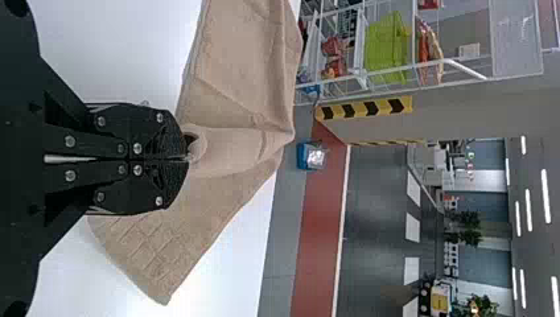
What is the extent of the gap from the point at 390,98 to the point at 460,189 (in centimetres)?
1078.0

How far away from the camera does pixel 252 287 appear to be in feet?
1.706

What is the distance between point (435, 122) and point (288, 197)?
4.330 ft

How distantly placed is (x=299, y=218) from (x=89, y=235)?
6.648ft

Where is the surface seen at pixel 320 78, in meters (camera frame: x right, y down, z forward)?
(0.222, -0.487, 1.774)

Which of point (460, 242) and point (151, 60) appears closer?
point (151, 60)

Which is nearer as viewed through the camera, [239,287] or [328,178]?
[239,287]

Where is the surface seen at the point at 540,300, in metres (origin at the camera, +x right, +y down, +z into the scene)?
(6.486, 3.623, 7.224)

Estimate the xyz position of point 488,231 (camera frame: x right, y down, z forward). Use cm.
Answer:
(769.8, 281.7, 1073.8)

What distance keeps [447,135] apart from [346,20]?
4.315ft

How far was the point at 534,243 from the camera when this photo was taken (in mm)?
7639

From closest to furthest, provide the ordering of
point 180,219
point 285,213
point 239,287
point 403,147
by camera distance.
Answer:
point 180,219 < point 239,287 < point 285,213 < point 403,147

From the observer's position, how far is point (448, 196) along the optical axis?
1129.8 cm

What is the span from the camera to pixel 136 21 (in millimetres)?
347

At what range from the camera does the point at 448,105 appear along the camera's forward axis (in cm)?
200.3

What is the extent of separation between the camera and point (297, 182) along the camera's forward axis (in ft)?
7.405

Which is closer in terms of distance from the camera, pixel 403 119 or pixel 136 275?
pixel 136 275

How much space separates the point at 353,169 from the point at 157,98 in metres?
3.165

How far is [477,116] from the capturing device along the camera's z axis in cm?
209.6

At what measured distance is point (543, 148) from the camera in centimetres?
666.4

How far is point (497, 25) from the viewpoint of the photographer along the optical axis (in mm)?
1507

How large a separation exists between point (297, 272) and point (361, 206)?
162.6cm

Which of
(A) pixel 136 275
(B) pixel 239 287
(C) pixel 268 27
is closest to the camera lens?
(A) pixel 136 275
